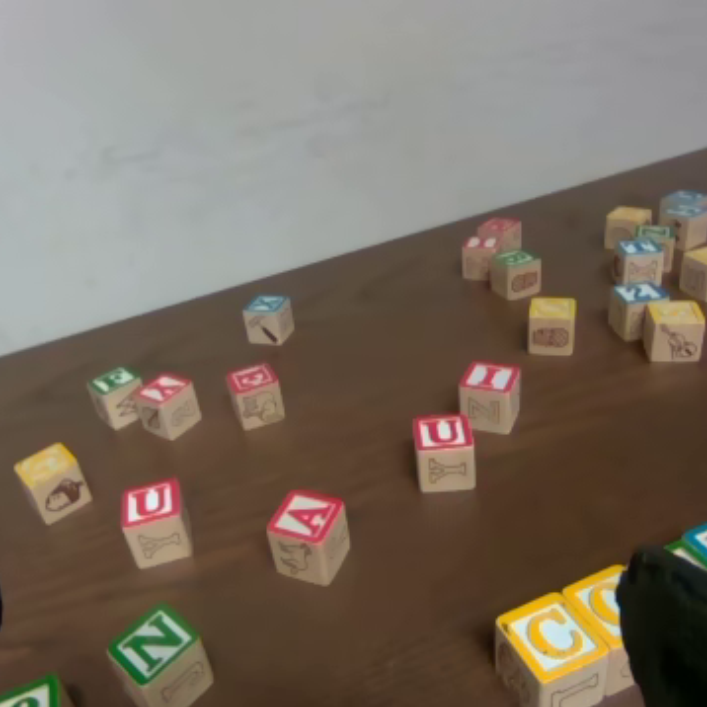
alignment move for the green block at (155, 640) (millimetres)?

left 59; down 145

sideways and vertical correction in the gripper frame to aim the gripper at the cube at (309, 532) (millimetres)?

right 4; down 130

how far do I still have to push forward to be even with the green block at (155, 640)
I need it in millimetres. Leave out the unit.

111

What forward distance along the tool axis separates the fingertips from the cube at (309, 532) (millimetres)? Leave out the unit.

159

